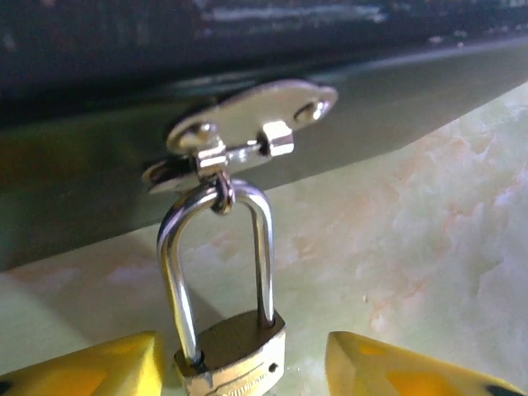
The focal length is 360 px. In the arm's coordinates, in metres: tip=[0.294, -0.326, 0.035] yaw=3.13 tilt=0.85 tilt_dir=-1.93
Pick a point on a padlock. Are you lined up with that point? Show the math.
Padlock: pixel (232, 365)
Going straight down, the gripper lands at: (244, 327)
Gap right in the image ~ -0.004 m
Gap up in the image ~ -0.009 m
Image right, in the arm's axes = (cos(yaw), sin(yaw)) = (cos(3.13), sin(3.13)) = (-1.000, 0.012)
Image up, in the arm's axes = (-sin(yaw), cos(yaw)) = (-0.012, -1.000)
Move = gap right * image right + gap up * image up = -0.004 * (-1.000, 0.012) + (-0.009) * (-0.012, -1.000) = (0.004, 0.009) m
New position = tip + move = (0.294, -0.326) + (0.004, 0.009) = (0.298, -0.317) m
Distance to move = sqrt(0.004**2 + 0.009**2) = 0.010 m
Lined up (within 0.02 m)? 0.010 < 0.02, so yes
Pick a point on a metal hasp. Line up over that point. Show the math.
Metal hasp: pixel (250, 126)
Going straight down, the gripper lands at: (244, 327)
Gap right in the image ~ -0.020 m
Gap up in the image ~ 0.025 m
Image right, in the arm's axes = (cos(yaw), sin(yaw)) = (cos(3.13), sin(3.13)) = (-1.000, 0.012)
Image up, in the arm's axes = (-sin(yaw), cos(yaw)) = (-0.012, -1.000)
Move = gap right * image right + gap up * image up = -0.020 * (-1.000, 0.012) + 0.025 * (-0.012, -1.000) = (0.020, -0.025) m
New position = tip + move = (0.294, -0.326) + (0.020, -0.025) = (0.314, -0.351) m
Distance to move = sqrt(0.020**2 + (-0.025)**2) = 0.032 m
Already lined up (within 0.02 m)? 0.032 >= 0.02, so no
